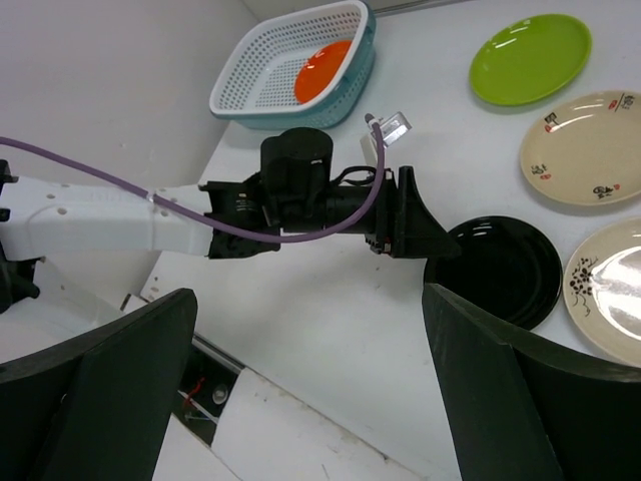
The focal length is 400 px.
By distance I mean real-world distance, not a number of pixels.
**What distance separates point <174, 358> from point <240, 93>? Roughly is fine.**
850 mm

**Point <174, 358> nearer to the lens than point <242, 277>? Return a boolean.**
True

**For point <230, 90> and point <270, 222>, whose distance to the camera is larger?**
Point <230, 90>

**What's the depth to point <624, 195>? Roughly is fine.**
413 mm

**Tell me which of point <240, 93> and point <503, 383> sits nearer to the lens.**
Point <503, 383>

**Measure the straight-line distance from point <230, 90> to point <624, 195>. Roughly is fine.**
741 mm

